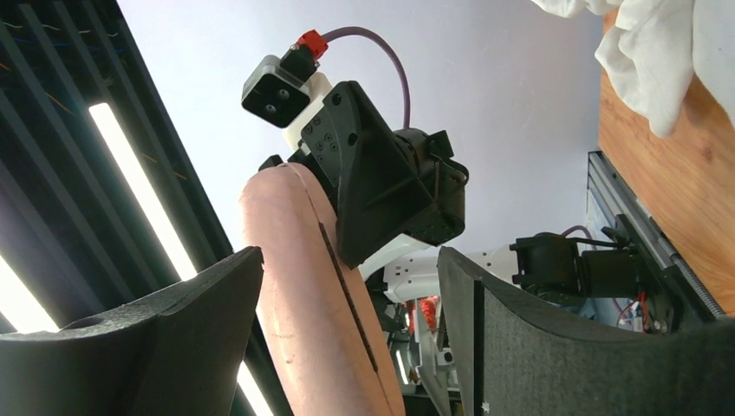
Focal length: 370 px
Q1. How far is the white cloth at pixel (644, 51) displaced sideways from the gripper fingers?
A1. 226mm right

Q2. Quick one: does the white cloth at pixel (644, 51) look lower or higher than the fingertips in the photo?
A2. higher

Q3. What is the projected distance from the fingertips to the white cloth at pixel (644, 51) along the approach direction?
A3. 199mm

